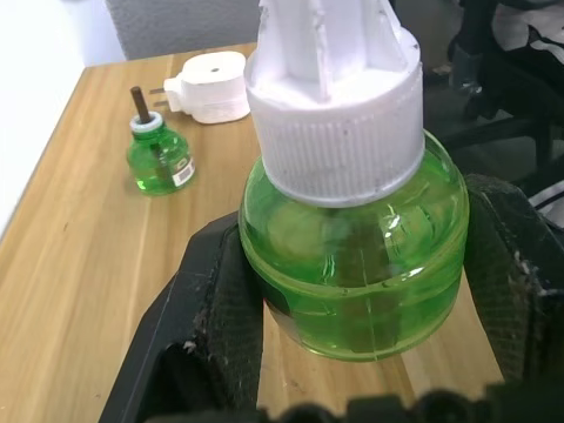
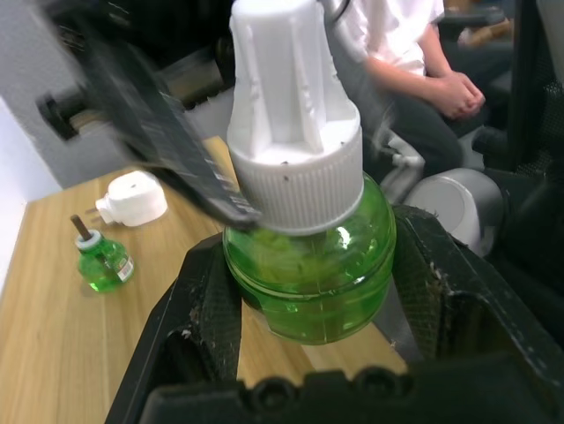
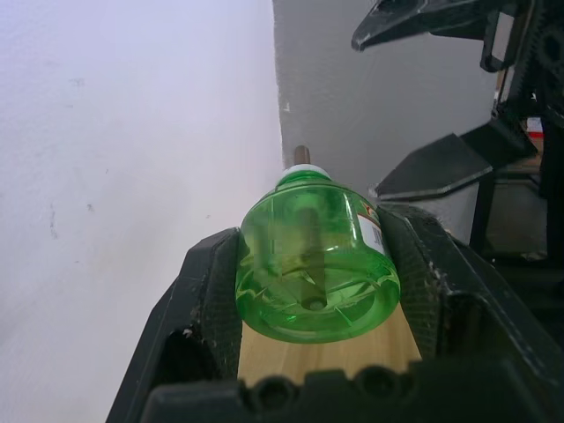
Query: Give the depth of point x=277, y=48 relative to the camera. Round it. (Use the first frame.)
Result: Estimated at 6 cm.
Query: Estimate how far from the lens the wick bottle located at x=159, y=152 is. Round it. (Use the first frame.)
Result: 33 cm or so.
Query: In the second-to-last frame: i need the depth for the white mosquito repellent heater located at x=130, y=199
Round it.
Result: It's roughly 38 cm from the lens.
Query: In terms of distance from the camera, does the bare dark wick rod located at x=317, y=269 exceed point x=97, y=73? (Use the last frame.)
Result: nope
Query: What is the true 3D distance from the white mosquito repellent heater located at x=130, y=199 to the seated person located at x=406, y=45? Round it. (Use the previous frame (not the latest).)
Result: Approximately 84 cm.
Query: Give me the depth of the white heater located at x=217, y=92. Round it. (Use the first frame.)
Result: Somewhere near 38 cm.
